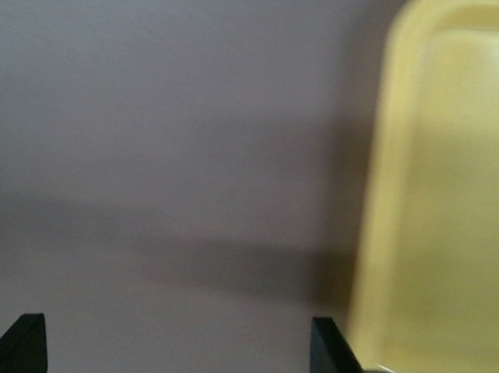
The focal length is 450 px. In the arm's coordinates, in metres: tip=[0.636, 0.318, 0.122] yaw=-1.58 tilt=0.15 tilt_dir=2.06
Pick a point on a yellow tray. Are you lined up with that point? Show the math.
Yellow tray: at (471, 239)
Going straight down, the gripper lands at: (218, 221)
Gap right in the image ~ 0.153 m
Gap up in the image ~ -0.008 m
Image right, in the arm's axes = (cos(yaw), sin(yaw)) = (cos(-1.58), sin(-1.58)) = (-0.009, -1.000)
Image up, in the arm's axes = (-sin(yaw), cos(yaw)) = (1.000, -0.009)
Move = gap right * image right + gap up * image up = 0.153 * (-0.009, -1.000) + (-0.008) * (1.000, -0.009) = (-0.009, -0.153) m
Target = tip + move = (0.636, 0.318) + (-0.009, -0.153) = (0.627, 0.165) m
Length of the move = sqrt((-0.009)**2 + (-0.153)**2) = 0.153 m
Lined up (within 0.02 m)? 0.153 >= 0.02, so no
